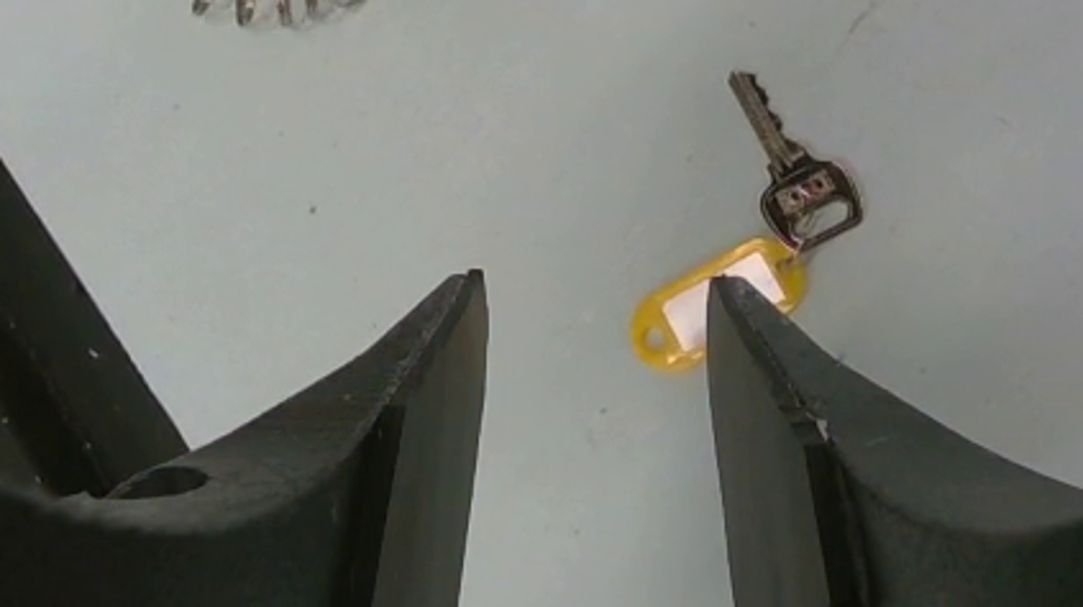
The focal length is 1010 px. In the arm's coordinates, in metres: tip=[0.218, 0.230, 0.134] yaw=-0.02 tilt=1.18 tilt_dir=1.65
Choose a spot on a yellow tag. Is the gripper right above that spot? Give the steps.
Yellow tag: at (669, 323)
Where the gripper would land: (707, 372)
Gap right in the image ≈ -0.009 m
Gap up in the image ≈ 0.012 m
Image right, in the arm's axes = (cos(yaw), sin(yaw)) = (cos(-0.02), sin(-0.02)) = (1.000, -0.020)
Image up, in the arm's axes = (-sin(yaw), cos(yaw)) = (0.020, 1.000)
Move = gap right × image right + gap up × image up = -0.009 × (1.000, -0.020) + 0.012 × (0.020, 1.000) = (-0.009, 0.012) m
Target = tip + move = (0.218, 0.230) + (-0.009, 0.012) = (0.209, 0.242) m
Length of the move = √((-0.009)² + 0.012²) = 0.015 m
Lined up (within 0.02 m)? 0.015 < 0.02, so yes
